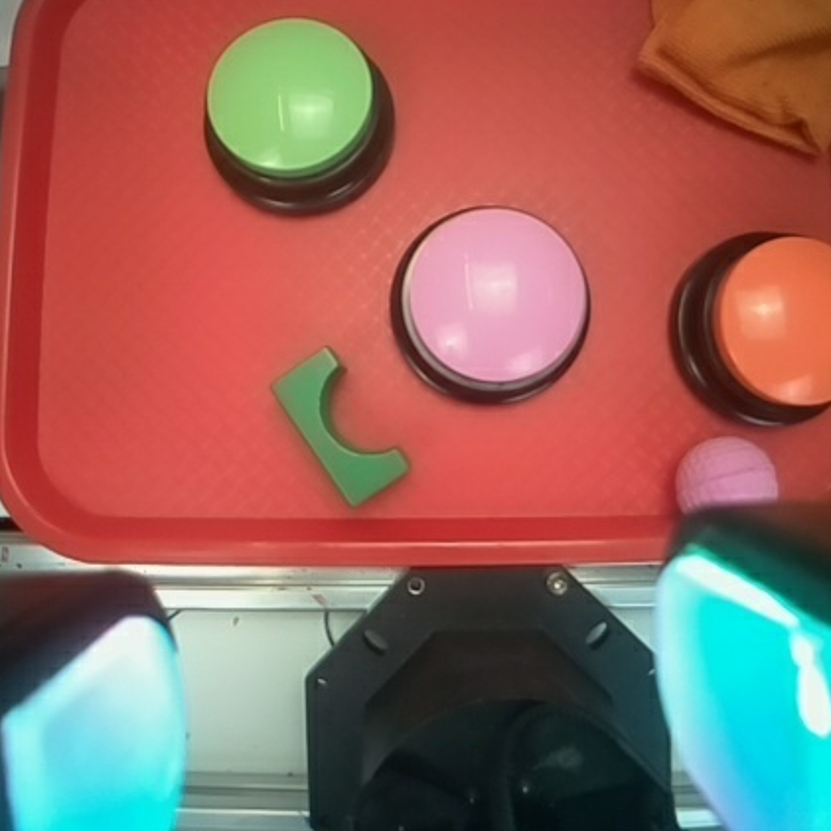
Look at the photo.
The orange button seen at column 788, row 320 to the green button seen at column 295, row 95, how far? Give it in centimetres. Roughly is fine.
22 centimetres
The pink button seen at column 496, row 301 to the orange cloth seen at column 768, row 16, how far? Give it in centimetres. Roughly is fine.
18 centimetres
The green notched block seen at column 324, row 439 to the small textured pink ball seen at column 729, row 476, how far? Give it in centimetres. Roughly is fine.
17 centimetres
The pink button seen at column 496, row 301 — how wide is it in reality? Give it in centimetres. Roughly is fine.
8 centimetres
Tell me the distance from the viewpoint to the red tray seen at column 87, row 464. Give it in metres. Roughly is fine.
0.28 metres
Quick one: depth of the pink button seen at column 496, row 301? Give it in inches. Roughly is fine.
10 inches
